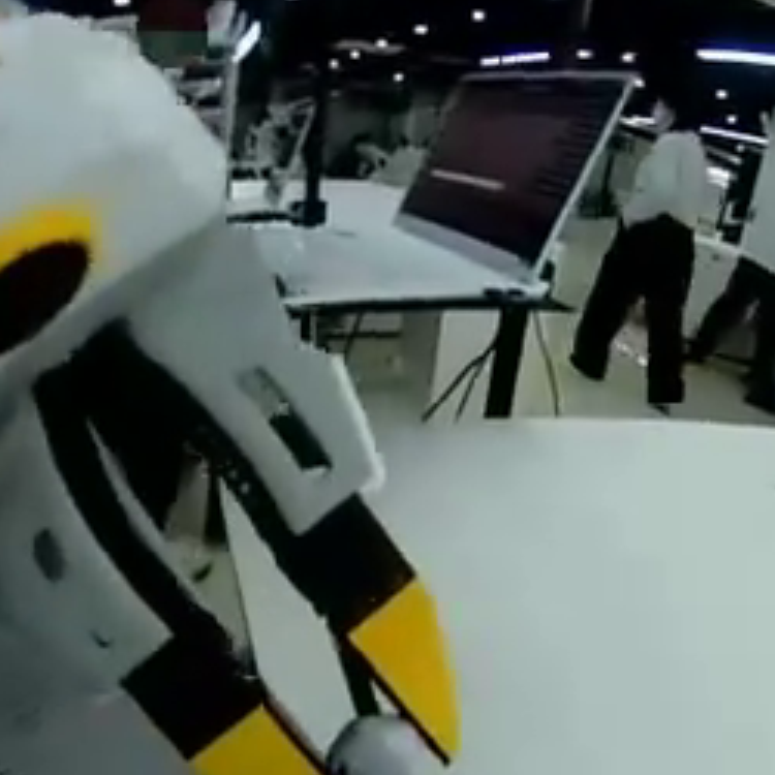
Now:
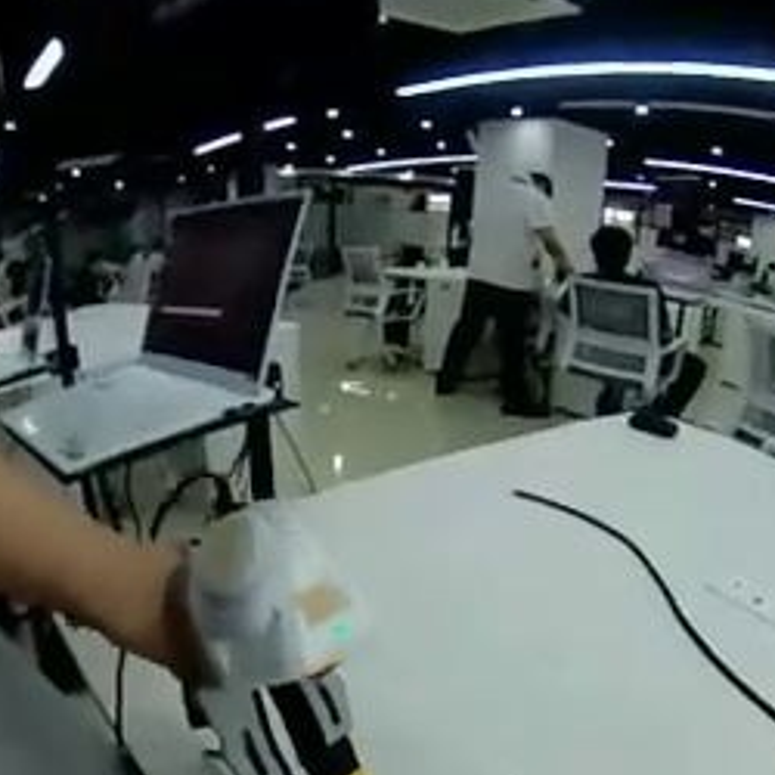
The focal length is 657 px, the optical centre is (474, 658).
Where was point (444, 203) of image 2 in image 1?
[724, 178]
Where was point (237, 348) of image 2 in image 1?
[513, 229]
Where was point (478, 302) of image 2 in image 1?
[746, 282]
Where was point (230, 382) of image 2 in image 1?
[498, 263]
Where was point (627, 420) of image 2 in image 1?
out of view
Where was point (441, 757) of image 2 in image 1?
out of view
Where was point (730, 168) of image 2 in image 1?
out of view
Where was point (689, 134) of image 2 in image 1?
out of view
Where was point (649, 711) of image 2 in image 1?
out of view
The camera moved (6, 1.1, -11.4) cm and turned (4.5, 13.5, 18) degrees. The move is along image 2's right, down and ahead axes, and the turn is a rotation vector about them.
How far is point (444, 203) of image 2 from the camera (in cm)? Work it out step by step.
In image 1: (724, 178)
Lens distortion: too large to triangulate
Estimated depth ≈ 498.8 cm
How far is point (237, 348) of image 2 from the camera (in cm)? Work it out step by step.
In image 1: (513, 229)
Lens distortion: too large to triangulate
Estimated depth ≈ 67.7 cm
